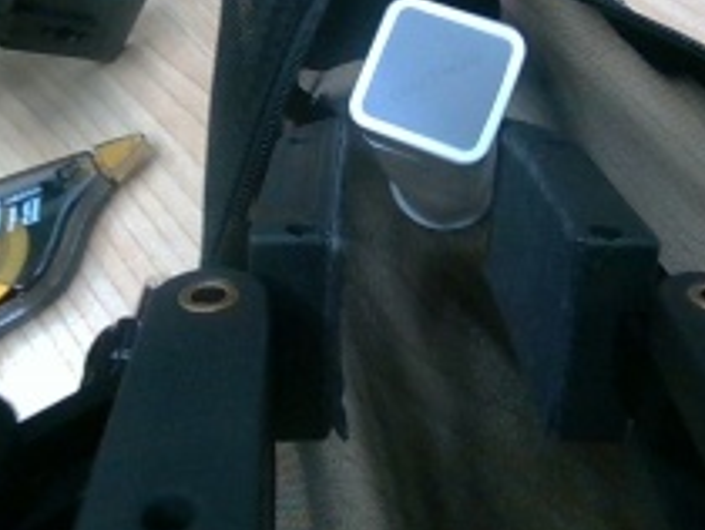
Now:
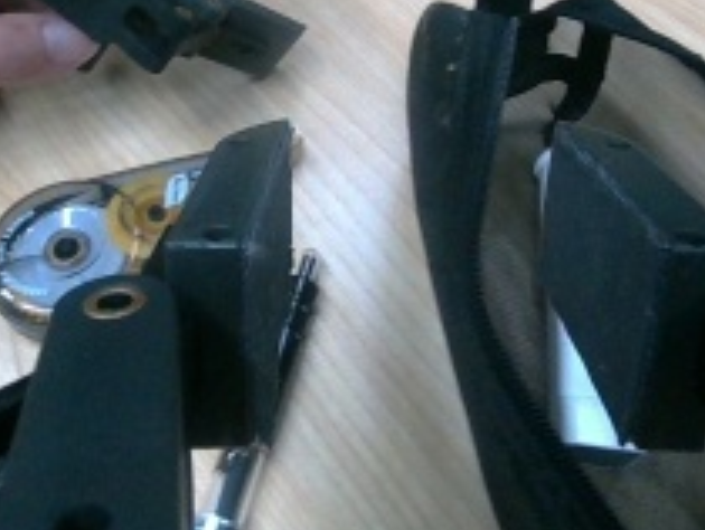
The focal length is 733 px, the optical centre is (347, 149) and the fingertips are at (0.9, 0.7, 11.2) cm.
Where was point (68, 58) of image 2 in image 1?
out of view
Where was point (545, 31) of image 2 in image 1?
out of view
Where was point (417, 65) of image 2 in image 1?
[225, 31]
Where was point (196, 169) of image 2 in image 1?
[13, 193]
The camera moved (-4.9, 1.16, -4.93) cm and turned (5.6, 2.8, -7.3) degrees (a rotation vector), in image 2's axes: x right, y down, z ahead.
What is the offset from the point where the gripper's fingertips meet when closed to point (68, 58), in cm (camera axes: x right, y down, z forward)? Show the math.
Match in image 1: out of view, so can't triangulate
Depth by eye ≈ 23.1 cm
Right of the camera = (x - centre x) * depth / focal length = (68 - 347) * 23.1 / 733 = -8.8 cm
Down from the camera = (y - centre y) * depth / focal length = (58 - 149) * 23.1 / 733 = -2.9 cm
From the fingertips = (right, down, depth) - fingertips = (-8.8, -2.9, 23.1) - (0.9, 0.7, 11.2) = (-9.7, -3.6, 11.9) cm
Between the fingers? no
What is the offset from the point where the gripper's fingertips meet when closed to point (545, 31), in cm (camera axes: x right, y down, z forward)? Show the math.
Match in image 1: out of view, so can't triangulate
Depth by eye ≈ 22.1 cm
Right of the camera = (x - centre x) * depth / focal length = (545 - 347) * 22.1 / 733 = 6.0 cm
Down from the camera = (y - centre y) * depth / focal length = (31 - 149) * 22.1 / 733 = -3.6 cm
From the fingertips = (right, down, depth) - fingertips = (6.0, -3.6, 22.1) - (0.9, 0.7, 11.2) = (5.1, -4.3, 10.9) cm
Between the fingers? no
